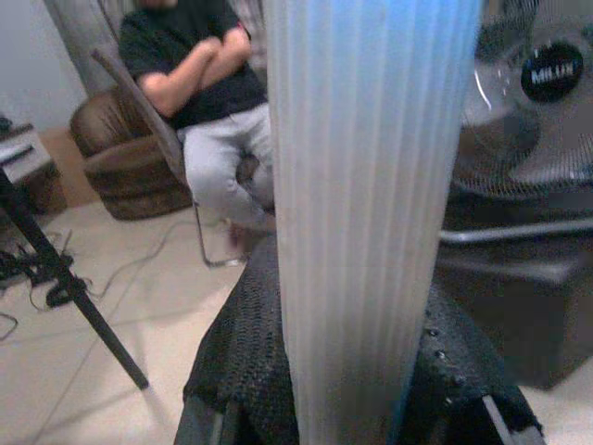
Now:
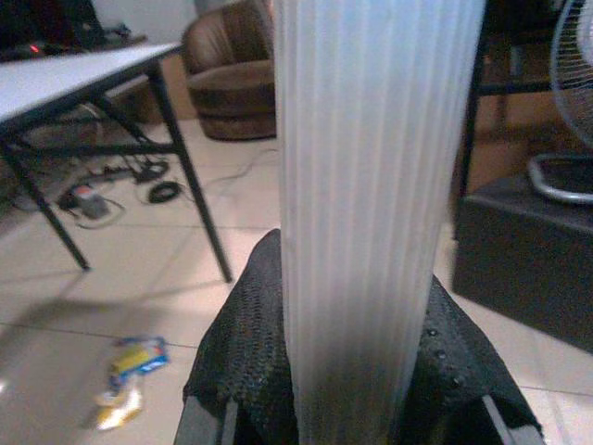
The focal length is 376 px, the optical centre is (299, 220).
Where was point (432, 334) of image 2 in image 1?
on the gripper
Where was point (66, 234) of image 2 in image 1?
out of view
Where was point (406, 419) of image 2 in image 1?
on the gripper
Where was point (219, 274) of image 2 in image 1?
[133, 382]
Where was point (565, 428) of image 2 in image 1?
out of view
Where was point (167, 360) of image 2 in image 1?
out of view
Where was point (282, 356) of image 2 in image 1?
on the gripper
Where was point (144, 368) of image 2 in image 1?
out of view
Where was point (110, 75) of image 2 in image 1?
out of view
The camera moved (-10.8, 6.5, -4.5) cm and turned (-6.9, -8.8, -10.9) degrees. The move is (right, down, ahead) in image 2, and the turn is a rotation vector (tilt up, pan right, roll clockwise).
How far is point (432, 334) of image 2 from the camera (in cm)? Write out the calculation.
Match in image 1: it moves with the camera, so can't triangulate
Estimated depth ≈ 6.2 cm
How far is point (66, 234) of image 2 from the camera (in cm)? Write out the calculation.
Match in image 1: out of view, so can't triangulate
Estimated depth ≈ 121.6 cm
